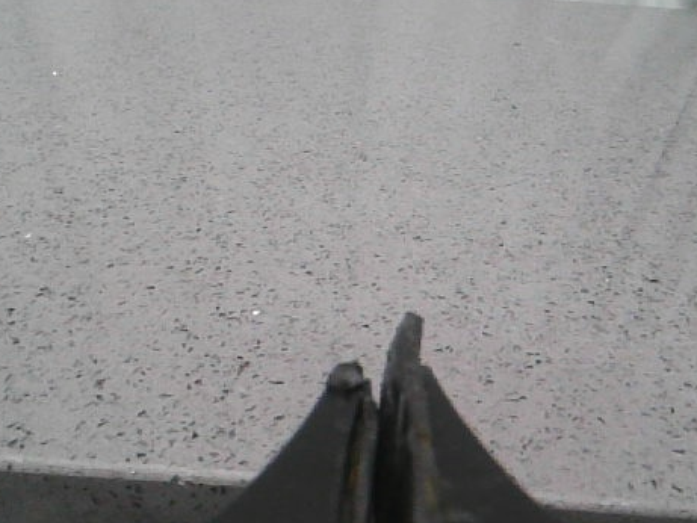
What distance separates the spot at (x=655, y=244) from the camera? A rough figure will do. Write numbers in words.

thirty centimetres

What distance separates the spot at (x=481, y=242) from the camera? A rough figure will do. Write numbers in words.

thirty centimetres

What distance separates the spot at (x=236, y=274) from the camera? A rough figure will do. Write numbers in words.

twenty-seven centimetres

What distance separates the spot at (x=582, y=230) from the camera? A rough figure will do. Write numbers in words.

thirty-one centimetres

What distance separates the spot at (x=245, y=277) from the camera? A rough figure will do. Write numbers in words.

twenty-seven centimetres

